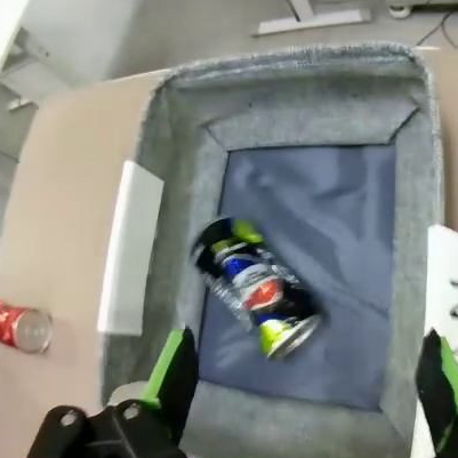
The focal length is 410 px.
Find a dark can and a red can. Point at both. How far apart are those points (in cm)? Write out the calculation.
Dark can: pixel (259, 289), depth ≈ 29.8 cm
Red can: pixel (18, 328), depth ≈ 38.2 cm
Offset across the image ≈ 27.4 cm
Depth offset = 38.2 - 29.8 = 8.4 cm
Straight-line distance = √(offset across the image² + depth offset²) = √(27.4² + 8.4²) = 28.7 cm
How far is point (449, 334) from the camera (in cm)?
20.2
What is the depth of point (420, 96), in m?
0.286
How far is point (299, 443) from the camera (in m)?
0.273
